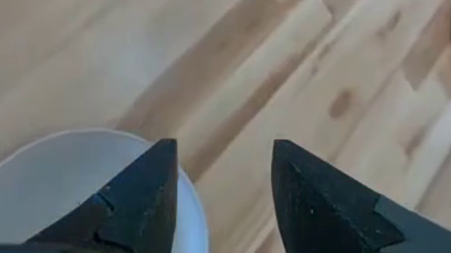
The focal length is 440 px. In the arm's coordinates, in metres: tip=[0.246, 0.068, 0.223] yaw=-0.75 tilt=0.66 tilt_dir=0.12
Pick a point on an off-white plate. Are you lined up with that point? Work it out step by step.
Off-white plate: pixel (48, 190)
Where the gripper would land, going straight down: (60, 151)
Offset right in the picture ~ -0.008 m
Offset up in the picture ~ -0.027 m
Picture right, in the arm's axes = (cos(yaw), sin(yaw)) = (cos(-0.75), sin(-0.75)) = (0.732, -0.682)
Picture up, in the arm's axes = (-sin(yaw), cos(yaw)) = (0.682, 0.732)
Move = offset right * picture right + offset up * picture up = -0.008 * (0.732, -0.682) + (-0.027) * (0.682, 0.732) = (-0.024, -0.014) m
Target = tip + move = (0.246, 0.068) + (-0.024, -0.014) = (0.222, 0.054) m
Distance to move = sqrt((-0.024)**2 + (-0.014)**2) = 0.028 m
Lined up (within 0.02 m)? 0.028 >= 0.02, so no
